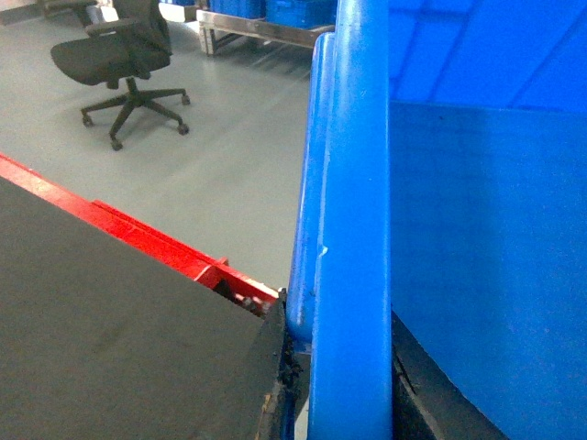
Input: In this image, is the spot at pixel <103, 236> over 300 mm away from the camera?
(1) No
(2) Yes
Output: (2)
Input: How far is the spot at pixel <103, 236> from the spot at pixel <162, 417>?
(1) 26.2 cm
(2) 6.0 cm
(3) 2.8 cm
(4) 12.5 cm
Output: (1)
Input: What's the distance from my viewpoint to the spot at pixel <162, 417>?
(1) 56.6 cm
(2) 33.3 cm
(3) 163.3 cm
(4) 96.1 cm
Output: (2)
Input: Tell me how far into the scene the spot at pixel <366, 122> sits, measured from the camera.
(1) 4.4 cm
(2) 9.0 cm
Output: (2)
